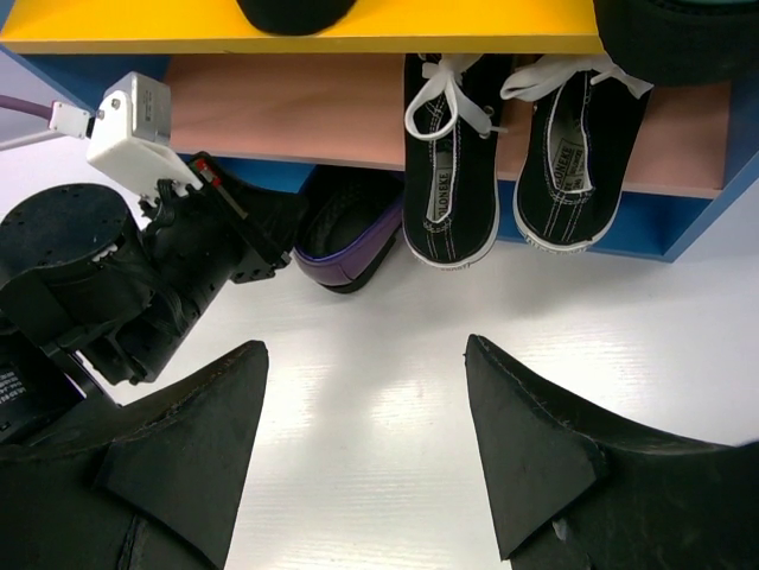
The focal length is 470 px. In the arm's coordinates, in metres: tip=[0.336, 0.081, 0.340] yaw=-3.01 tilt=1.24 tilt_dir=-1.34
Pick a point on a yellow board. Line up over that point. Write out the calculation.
Yellow board: pixel (40, 26)
Going straight down, the gripper lands at: (469, 421)
Offset right in the picture ~ -0.239 m
Offset up in the picture ~ 0.244 m
Picture right, in the arm's axes = (cos(yaw), sin(yaw)) = (cos(-3.01), sin(-3.01)) = (-0.991, -0.131)
Picture up, in the arm's axes = (-sin(yaw), cos(yaw)) = (0.131, -0.991)
Move = offset right * picture right + offset up * picture up = -0.239 * (-0.991, -0.131) + 0.244 * (0.131, -0.991) = (0.269, -0.210) m
Target = tip + move = (0.336, 0.081) + (0.269, -0.210) = (0.605, -0.129) m
Length of the move = sqrt(0.269**2 + (-0.210)**2) = 0.341 m
Lined up before moving (within 0.02 m)? 0.341 >= 0.02, so no
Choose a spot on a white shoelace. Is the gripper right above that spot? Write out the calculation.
White shoelace: pixel (541, 77)
Going straight down, the gripper lands at: (469, 421)
Offset right in the picture ~ 0.076 m
Offset up in the picture ~ 0.161 m
Picture right, in the arm's axes = (cos(yaw), sin(yaw)) = (cos(-3.01), sin(-3.01)) = (-0.991, -0.131)
Picture up, in the arm's axes = (-sin(yaw), cos(yaw)) = (0.131, -0.991)
Move = offset right * picture right + offset up * picture up = 0.076 * (-0.991, -0.131) + 0.161 * (0.131, -0.991) = (-0.054, -0.170) m
Target = tip + move = (0.336, 0.081) + (-0.054, -0.170) = (0.282, -0.089) m
Length of the move = sqrt((-0.054)**2 + (-0.170)**2) = 0.178 m
Lined up (within 0.02 m)? 0.178 >= 0.02, so no
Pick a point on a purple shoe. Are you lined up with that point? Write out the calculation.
Purple shoe: pixel (351, 222)
Going straight down, the gripper lands at: (469, 421)
Offset right in the picture ~ -0.088 m
Offset up in the picture ~ 0.176 m
Picture right, in the arm's axes = (cos(yaw), sin(yaw)) = (cos(-3.01), sin(-3.01)) = (-0.991, -0.131)
Picture up, in the arm's axes = (-sin(yaw), cos(yaw)) = (0.131, -0.991)
Move = offset right * picture right + offset up * picture up = -0.088 * (-0.991, -0.131) + 0.176 * (0.131, -0.991) = (0.110, -0.163) m
Target = tip + move = (0.336, 0.081) + (0.110, -0.163) = (0.446, -0.082) m
Length of the move = sqrt(0.110**2 + (-0.163)**2) = 0.197 m
Lined up (within 0.02 m)? 0.197 >= 0.02, so no
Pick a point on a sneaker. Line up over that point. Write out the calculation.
Sneaker: pixel (452, 213)
Going straight down, the gripper lands at: (469, 421)
Offset right in the picture ~ 0.020 m (measured parallel to the ground, though from here the point appears left of the landing spot)
Offset up in the picture ~ 0.099 m
Picture right, in the arm's axes = (cos(yaw), sin(yaw)) = (cos(-3.01), sin(-3.01)) = (-0.991, -0.131)
Picture up, in the arm's axes = (-sin(yaw), cos(yaw)) = (0.131, -0.991)
Move = offset right * picture right + offset up * picture up = 0.020 * (-0.991, -0.131) + 0.099 * (0.131, -0.991) = (-0.007, -0.101) m
Target = tip + move = (0.336, 0.081) + (-0.007, -0.101) = (0.329, -0.020) m
Length of the move = sqrt((-0.007)**2 + (-0.101)**2) = 0.101 m
Lined up before moving (within 0.02 m)? 0.101 >= 0.02, so no
